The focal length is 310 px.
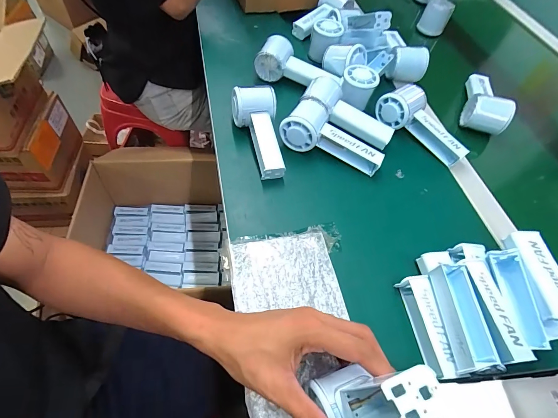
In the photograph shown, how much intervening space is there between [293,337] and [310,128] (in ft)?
0.944

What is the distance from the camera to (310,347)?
0.254 metres

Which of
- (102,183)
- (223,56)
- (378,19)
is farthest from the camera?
(102,183)

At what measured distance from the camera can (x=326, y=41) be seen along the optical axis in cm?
58.3

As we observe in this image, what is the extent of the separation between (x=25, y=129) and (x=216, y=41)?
479 mm

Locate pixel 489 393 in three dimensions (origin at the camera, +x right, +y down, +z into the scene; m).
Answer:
(0.161, 0.142, 0.248)

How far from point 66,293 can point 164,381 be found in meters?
0.232

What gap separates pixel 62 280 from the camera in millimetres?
317

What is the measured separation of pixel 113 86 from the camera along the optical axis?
2.624ft

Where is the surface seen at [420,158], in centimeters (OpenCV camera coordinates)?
(21.9, -7.8, 49.8)

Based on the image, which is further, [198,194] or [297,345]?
[198,194]

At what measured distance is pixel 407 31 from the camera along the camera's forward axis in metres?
0.882

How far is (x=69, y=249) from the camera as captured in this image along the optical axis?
0.329 m

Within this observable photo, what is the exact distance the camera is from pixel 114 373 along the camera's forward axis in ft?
1.294

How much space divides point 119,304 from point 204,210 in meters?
0.699

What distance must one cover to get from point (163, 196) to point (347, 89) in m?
0.677

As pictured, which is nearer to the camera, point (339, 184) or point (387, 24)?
point (339, 184)

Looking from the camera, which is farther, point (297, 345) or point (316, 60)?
point (316, 60)

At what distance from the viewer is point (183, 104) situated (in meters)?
0.813

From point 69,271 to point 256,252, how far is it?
206mm

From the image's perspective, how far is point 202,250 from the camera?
3.042 ft

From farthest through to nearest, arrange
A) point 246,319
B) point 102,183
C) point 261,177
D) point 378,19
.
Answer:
point 102,183
point 378,19
point 261,177
point 246,319

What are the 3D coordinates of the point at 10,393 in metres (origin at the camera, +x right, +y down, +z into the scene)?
(-0.233, 0.160, 0.254)
